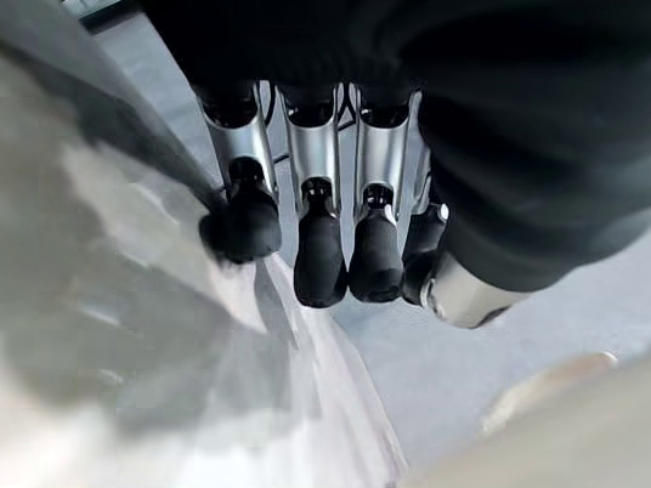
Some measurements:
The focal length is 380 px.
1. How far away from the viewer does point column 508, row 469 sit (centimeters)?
15.6
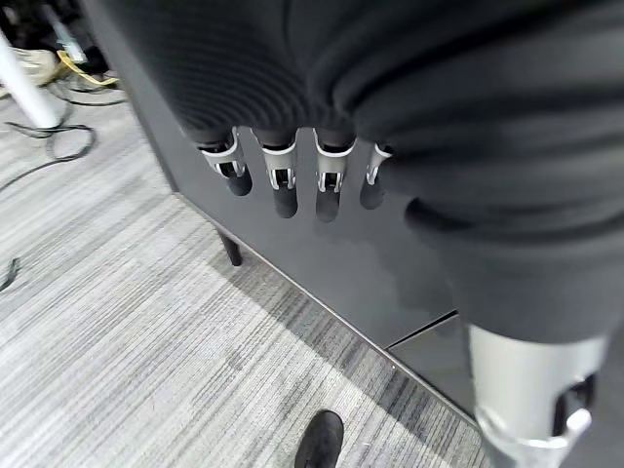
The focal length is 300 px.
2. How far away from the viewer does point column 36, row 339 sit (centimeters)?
61.5
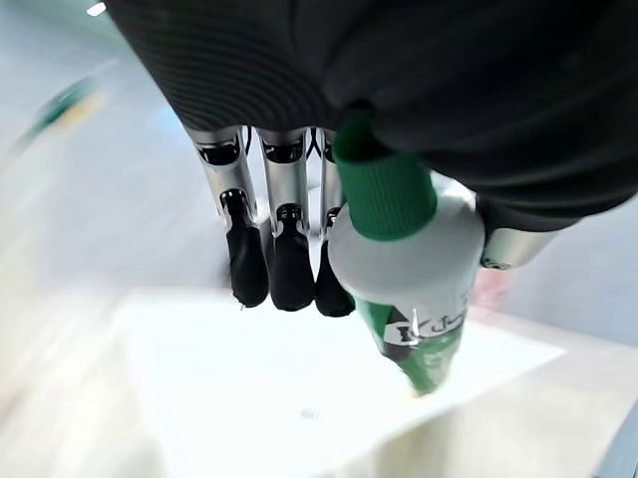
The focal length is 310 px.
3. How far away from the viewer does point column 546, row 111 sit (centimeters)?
4.6
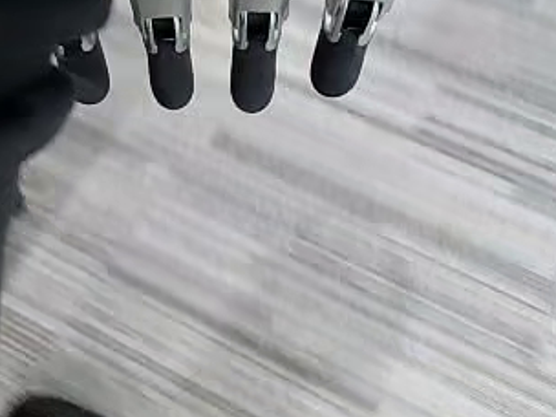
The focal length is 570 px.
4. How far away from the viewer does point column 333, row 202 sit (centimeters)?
69.6
